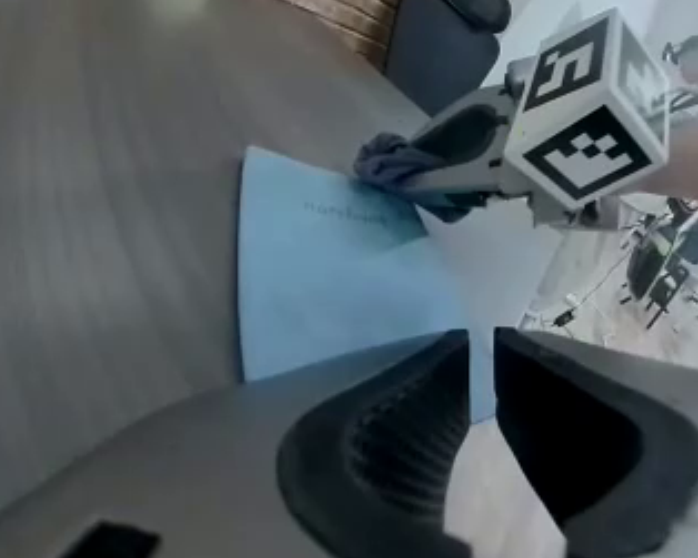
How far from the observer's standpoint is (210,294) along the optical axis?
182 millimetres

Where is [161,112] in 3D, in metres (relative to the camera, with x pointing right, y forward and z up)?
(-0.151, 0.240, 0.113)

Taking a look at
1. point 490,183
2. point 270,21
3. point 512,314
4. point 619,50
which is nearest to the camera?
point 619,50

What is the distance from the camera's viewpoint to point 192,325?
168 mm

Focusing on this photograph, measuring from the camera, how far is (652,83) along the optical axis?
103 millimetres

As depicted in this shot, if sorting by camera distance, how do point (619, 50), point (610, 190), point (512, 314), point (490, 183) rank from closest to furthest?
1. point (619, 50)
2. point (610, 190)
3. point (490, 183)
4. point (512, 314)

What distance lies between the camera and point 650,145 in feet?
0.35

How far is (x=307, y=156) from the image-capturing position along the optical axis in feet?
0.98

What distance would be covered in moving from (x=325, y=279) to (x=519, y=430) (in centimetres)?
13.8

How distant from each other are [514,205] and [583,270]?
3.703 feet

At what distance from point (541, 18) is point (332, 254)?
1444 millimetres

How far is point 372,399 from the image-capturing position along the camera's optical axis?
7.8 centimetres

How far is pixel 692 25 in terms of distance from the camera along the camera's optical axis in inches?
64.58

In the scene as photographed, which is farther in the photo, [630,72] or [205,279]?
[205,279]

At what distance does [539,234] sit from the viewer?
446 millimetres

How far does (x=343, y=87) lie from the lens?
0.46 meters

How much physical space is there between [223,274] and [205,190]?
6.5 centimetres

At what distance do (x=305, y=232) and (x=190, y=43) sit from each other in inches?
11.00

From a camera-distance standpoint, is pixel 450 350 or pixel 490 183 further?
pixel 490 183

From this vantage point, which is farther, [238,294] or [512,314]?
[512,314]

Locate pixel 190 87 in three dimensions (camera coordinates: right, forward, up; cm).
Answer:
(-15.3, 27.6, 15.5)

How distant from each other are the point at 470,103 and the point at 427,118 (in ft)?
1.25

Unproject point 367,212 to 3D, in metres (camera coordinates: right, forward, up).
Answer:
(0.014, 0.273, 0.053)
